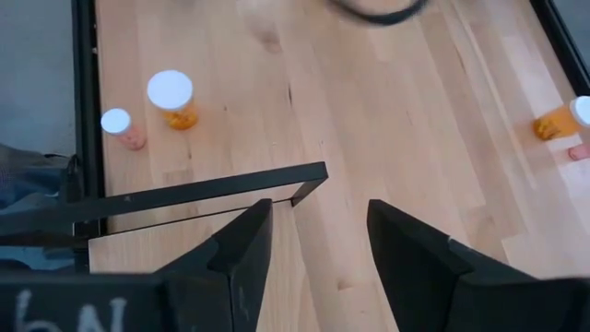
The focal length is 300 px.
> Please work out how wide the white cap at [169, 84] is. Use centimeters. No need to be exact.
Approximately 4 cm.
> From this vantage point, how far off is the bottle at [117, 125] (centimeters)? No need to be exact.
Approximately 30 cm.
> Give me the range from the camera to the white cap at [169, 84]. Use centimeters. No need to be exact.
Approximately 31 cm.
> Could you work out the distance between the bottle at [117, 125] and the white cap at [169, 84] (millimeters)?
Approximately 66 mm.
